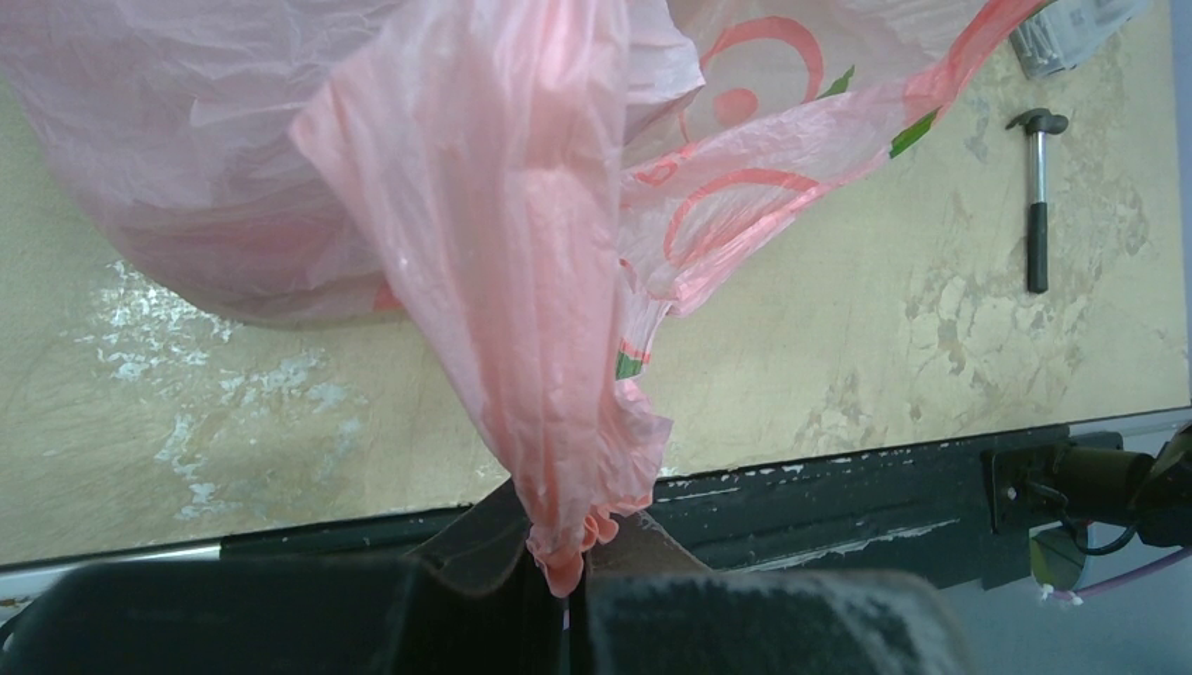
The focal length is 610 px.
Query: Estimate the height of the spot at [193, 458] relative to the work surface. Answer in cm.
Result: It's 0.0 cm up.
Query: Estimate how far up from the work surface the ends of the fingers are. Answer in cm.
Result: The tips are 18.8 cm up.
